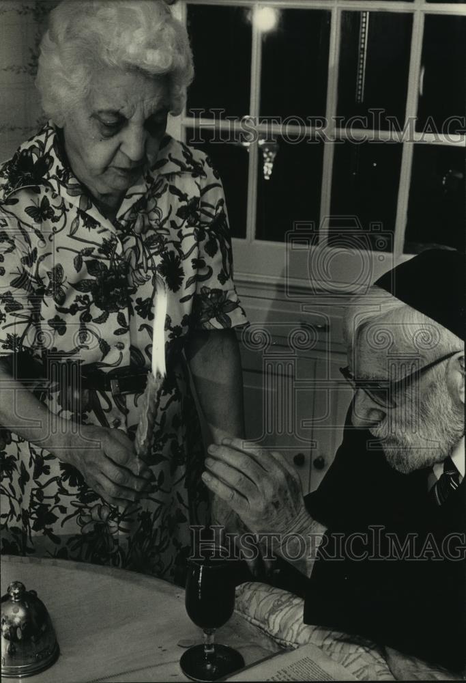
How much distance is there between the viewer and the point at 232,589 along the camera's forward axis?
4.27 feet

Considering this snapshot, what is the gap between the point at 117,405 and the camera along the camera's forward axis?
1.45 m

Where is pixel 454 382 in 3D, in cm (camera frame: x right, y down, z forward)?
(41, 7, 134)

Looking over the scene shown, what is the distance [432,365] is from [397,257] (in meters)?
0.22

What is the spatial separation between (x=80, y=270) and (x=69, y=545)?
0.60 metres

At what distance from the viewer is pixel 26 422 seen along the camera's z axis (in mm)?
1447

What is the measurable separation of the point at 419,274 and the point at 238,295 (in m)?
0.36

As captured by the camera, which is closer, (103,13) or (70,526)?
(103,13)

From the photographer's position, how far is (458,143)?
54.1 inches

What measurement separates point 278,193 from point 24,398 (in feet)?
2.10

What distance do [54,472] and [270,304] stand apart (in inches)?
21.9

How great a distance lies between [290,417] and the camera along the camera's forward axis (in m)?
1.48

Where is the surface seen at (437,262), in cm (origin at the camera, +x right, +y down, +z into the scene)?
(39, -15, 139)

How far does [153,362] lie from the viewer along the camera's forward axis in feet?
4.84

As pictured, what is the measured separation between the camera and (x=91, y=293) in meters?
1.42

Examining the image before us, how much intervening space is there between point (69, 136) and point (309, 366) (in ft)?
2.09

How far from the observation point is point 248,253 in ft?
4.84

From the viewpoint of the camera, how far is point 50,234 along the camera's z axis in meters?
1.40

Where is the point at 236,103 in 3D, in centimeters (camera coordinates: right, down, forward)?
(1, -46, 142)
